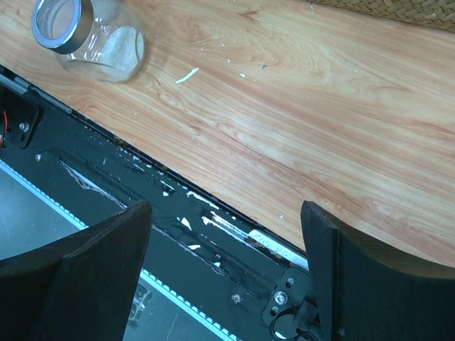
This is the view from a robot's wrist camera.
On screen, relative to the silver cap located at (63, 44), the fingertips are lower.
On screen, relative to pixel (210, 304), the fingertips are higher.
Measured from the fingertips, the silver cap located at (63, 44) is 26.9cm away.
